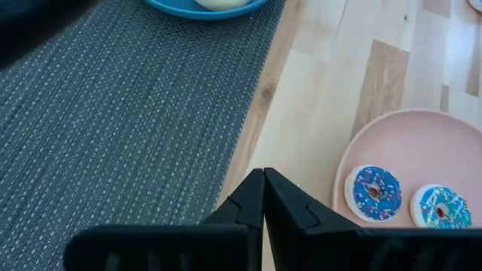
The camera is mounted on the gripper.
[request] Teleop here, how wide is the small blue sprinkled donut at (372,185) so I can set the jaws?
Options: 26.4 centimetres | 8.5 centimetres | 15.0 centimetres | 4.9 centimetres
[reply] 4.9 centimetres
